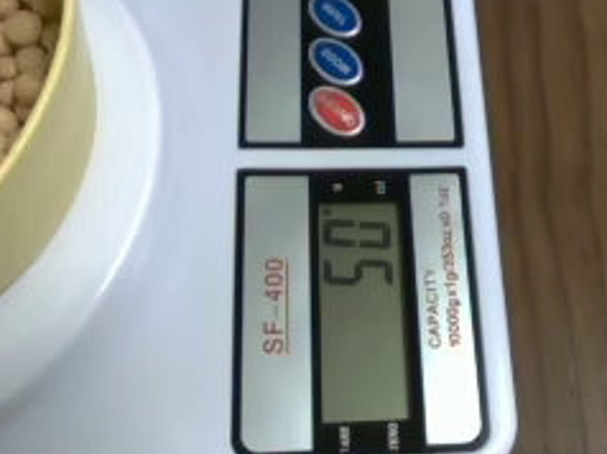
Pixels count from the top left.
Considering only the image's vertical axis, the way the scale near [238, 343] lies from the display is down.
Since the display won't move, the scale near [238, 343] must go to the right in the image to meet it.
